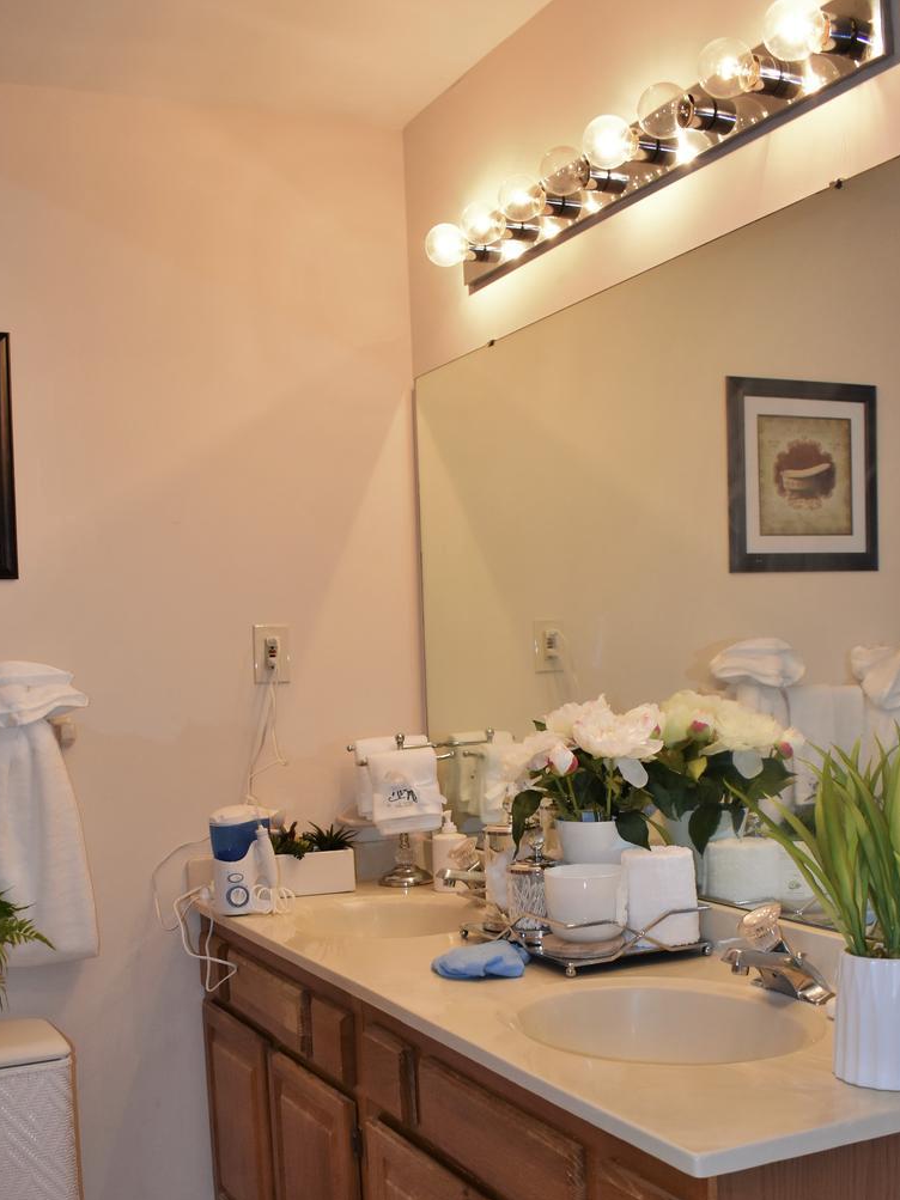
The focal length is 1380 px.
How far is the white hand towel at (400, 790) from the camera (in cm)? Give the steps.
Endpoints: (406, 748), (406, 834)
Physical size ≈ 18.3 cm
Size in the image = 834 − 748 = 86 px
Depth = focal length × physical size / size in the image = 1380 × 18.3 / 86 = 293.7 cm
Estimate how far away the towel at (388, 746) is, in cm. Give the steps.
Endpoints: (369, 736), (369, 820)
Physical size ≈ 18.7 cm
Size in the image = 820 − 736 = 84 px
Depth = focal length × physical size / size in the image = 1380 × 18.7 / 84 = 307.2 cm
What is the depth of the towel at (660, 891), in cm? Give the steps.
Endpoints: (663, 846), (663, 948)
Physical size ≈ 16.7 cm
Size in the image = 948 − 846 = 102 px
Depth = focal length × physical size / size in the image = 1380 × 16.7 / 102 = 225.9 cm
